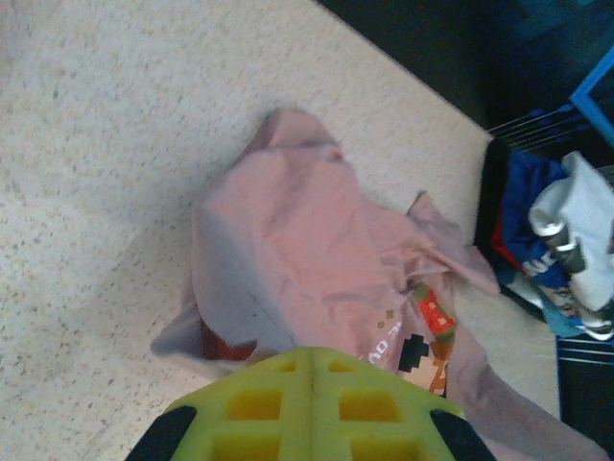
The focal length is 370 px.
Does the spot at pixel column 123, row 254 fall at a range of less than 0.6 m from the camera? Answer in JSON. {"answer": true}
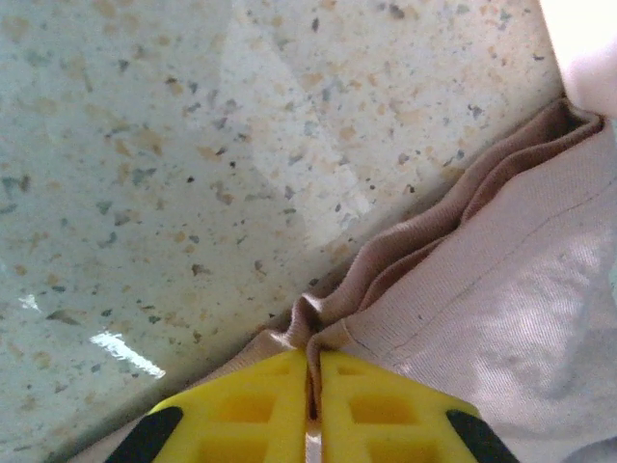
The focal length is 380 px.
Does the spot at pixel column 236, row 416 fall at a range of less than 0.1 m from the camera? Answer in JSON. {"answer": true}
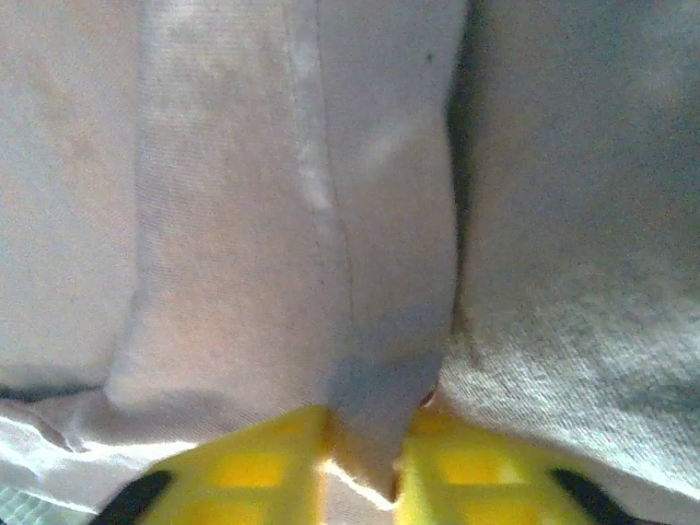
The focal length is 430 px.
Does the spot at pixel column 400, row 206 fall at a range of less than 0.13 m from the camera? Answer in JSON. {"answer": true}
